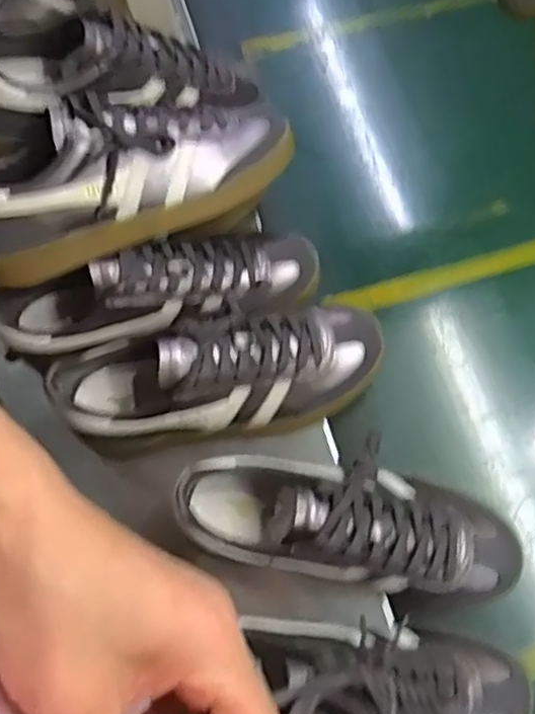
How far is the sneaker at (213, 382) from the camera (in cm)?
52.6
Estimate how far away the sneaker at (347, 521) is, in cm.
48.4
